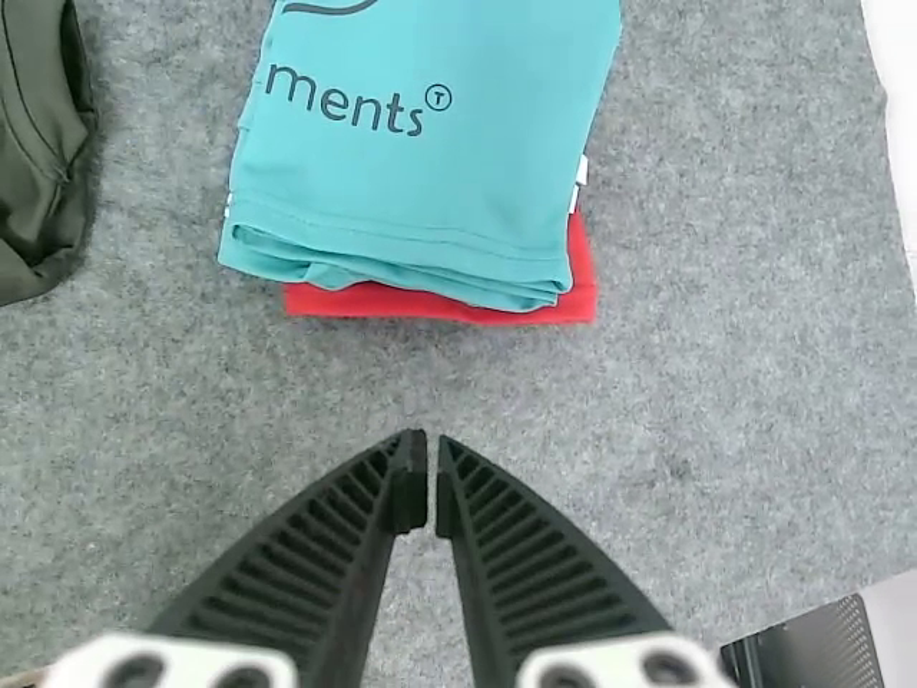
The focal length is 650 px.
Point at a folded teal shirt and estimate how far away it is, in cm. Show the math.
Pixel: (429, 128)
Opposite edges: (235, 151), (585, 161)
Size in pixels = √((585 - 235)² + (161 - 151)²) = 350 px
Physical size ≈ 14.7 cm
Depth = focal length × physical size / size in pixels = 650 × 14.7 / 350 = 27.3 cm
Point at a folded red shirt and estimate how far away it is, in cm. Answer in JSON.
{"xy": [429, 304], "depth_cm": 27.9}
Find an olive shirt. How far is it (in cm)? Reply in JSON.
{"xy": [36, 142], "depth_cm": 25.8}
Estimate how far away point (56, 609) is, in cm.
26.0
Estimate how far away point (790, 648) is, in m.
1.01
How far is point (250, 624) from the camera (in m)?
0.08
